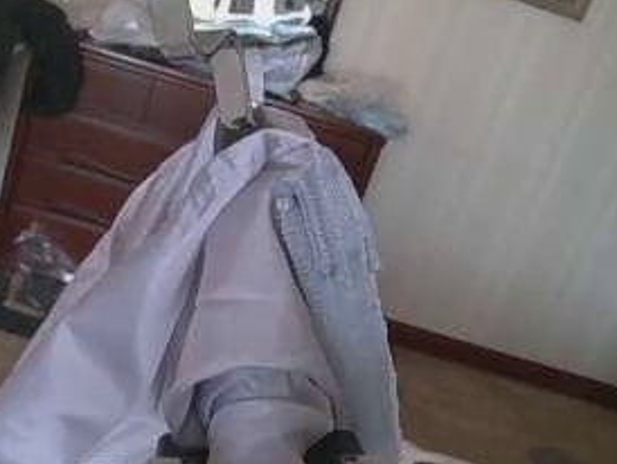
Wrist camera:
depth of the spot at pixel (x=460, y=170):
3.48m.
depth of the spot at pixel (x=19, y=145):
2.88m.
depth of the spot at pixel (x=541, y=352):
3.74m.
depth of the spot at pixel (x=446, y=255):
3.59m.
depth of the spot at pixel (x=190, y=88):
2.82m.
